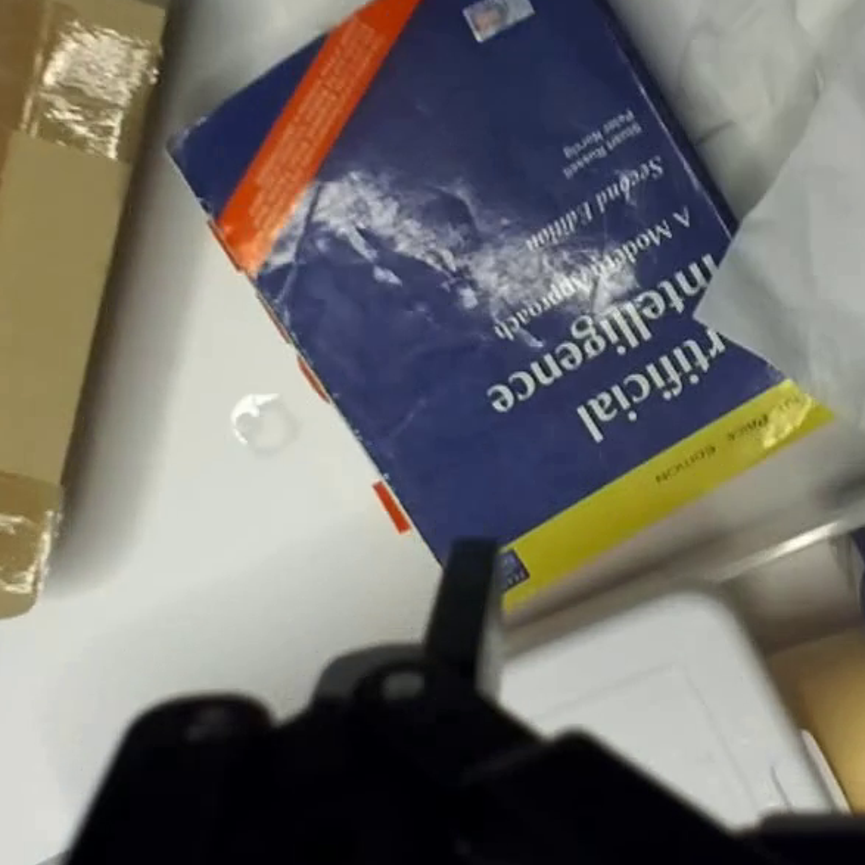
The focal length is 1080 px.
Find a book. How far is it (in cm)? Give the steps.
Pixel: (450, 181)
Edge pixels: (351, 17), (653, 521)
Apparent size = √((653 − 351)² + (521 − 17)²) = 588 px
Physical size ≈ 23.7 cm
Distance from the camera = focal length × physical size ÷ apparent size = 1080 × 23.7 ÷ 588 = 43.5 cm
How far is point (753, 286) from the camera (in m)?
0.43
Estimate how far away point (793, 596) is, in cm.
49.9
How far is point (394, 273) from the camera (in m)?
0.45
